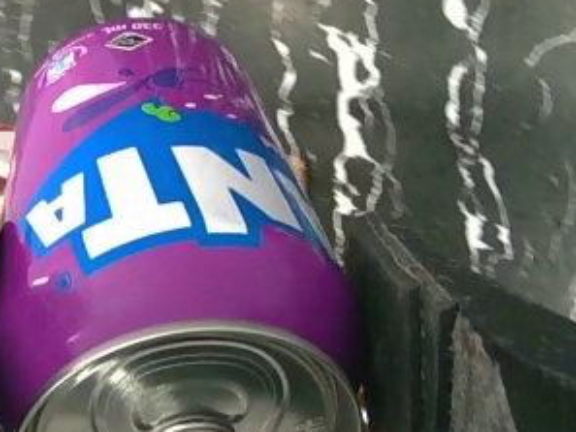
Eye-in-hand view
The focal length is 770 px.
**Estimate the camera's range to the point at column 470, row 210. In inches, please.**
Roughly 13.4 inches

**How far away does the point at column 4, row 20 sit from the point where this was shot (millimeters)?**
Roughly 504 millimeters

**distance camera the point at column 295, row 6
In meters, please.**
Roughly 0.372 meters

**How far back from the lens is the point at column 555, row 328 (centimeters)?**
Roughly 9.3 centimeters

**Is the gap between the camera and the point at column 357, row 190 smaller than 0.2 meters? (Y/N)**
N

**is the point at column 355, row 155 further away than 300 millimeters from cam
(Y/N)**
Y

